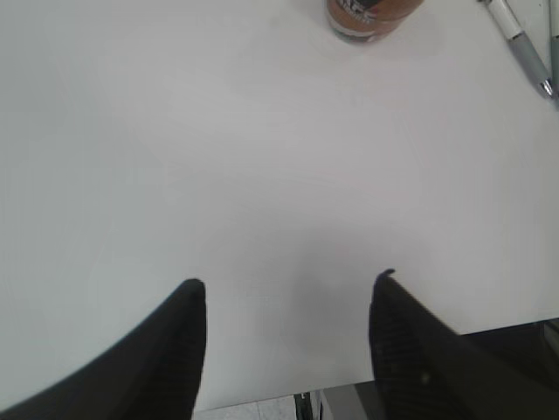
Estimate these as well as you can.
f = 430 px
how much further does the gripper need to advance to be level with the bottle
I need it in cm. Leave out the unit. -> 19.2
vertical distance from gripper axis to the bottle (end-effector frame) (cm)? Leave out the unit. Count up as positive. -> +7.7
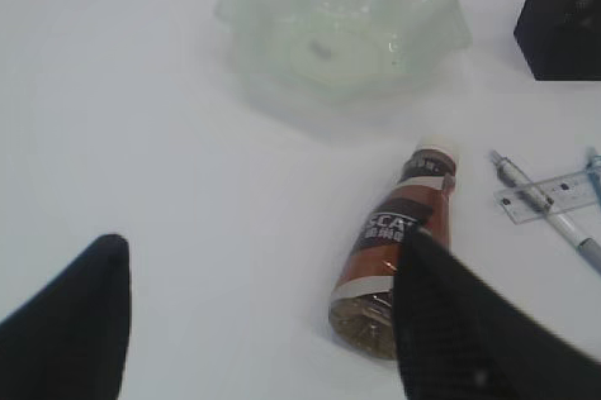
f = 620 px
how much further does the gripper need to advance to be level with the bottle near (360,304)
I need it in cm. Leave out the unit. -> 19.5
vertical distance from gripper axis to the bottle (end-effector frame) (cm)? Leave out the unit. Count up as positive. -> -15.9
